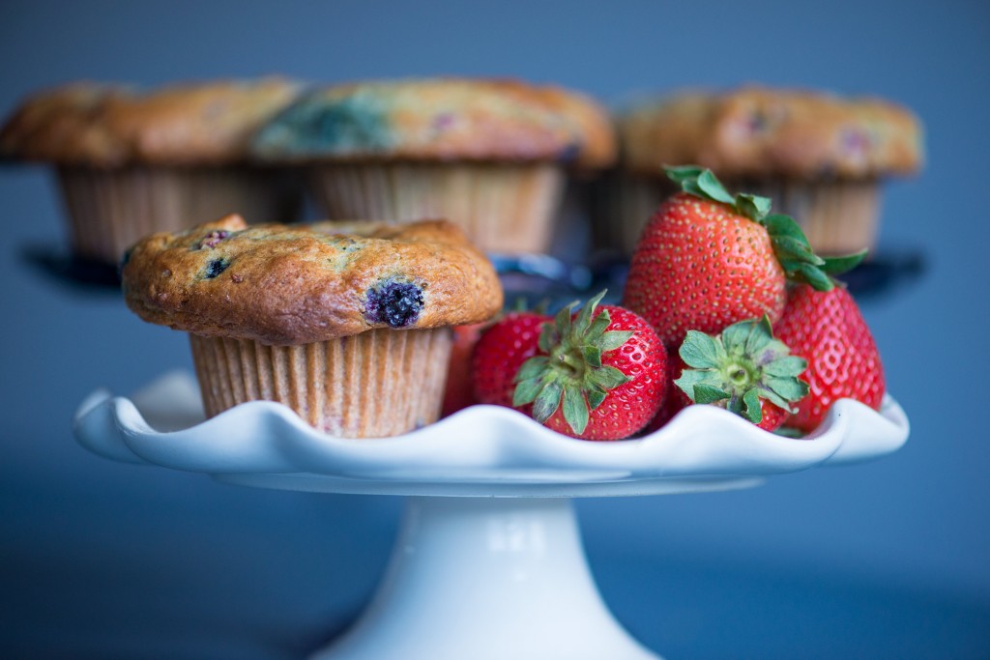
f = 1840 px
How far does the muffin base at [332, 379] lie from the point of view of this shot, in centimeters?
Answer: 41 centimeters.
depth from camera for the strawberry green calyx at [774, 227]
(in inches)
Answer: 16 inches.
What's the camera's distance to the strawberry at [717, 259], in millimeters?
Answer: 408 millimeters.
